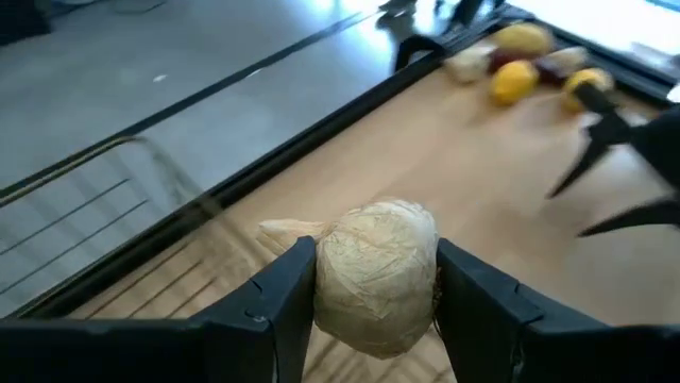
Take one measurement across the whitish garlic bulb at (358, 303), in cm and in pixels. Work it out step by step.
Real span ≈ 3.9 cm
Edge pixels: (343, 214), (367, 353)
Apparent span = √((367 − 343)² + (353 − 214)²) = 141 px
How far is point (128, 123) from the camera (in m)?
1.694
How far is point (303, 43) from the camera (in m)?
2.107
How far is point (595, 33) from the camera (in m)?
0.585
